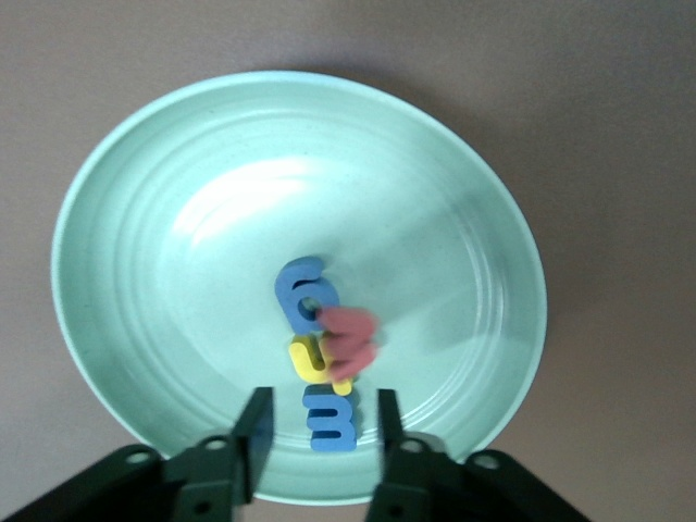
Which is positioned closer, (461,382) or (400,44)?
(400,44)

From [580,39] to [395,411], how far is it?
143mm

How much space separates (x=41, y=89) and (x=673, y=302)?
27.7 centimetres

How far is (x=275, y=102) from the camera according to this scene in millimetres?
146

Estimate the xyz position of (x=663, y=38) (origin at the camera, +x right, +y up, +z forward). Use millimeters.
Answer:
(107, 77, 143)

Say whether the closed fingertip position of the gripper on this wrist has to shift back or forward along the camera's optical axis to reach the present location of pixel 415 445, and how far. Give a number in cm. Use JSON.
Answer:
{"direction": "back", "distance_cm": 4.6}

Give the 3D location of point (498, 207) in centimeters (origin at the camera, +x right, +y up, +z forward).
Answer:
(5.1, 2.0, 14.6)

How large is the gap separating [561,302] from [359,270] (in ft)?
0.297

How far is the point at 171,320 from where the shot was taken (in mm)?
201

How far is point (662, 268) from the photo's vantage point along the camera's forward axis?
17.5 cm

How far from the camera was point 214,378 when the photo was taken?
21.3cm

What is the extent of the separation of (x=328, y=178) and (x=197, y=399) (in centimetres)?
13.4

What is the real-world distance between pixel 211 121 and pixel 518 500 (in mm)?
151

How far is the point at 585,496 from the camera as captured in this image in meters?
0.231

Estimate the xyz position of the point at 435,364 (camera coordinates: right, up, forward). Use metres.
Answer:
(0.039, -0.047, 0.198)

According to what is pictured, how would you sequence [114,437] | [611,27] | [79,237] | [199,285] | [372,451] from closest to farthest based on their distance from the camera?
[611,27] → [79,237] → [199,285] → [372,451] → [114,437]

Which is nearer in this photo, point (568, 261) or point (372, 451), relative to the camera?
point (568, 261)

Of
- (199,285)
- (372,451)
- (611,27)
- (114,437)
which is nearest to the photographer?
(611,27)

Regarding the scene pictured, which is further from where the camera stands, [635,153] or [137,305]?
[137,305]

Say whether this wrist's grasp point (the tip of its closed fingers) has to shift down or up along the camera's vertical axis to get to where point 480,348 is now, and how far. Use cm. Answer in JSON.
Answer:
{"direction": "up", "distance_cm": 2.6}

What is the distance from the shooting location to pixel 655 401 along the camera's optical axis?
0.203m

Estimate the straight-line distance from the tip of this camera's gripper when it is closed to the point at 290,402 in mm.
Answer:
57

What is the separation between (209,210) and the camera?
0.177 meters

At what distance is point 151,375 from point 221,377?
1.31 inches

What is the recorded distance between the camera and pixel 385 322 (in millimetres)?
192

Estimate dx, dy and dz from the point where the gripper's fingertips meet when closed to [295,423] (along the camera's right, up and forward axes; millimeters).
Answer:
(-19, -21, 57)

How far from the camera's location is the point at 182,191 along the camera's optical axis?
0.569 ft
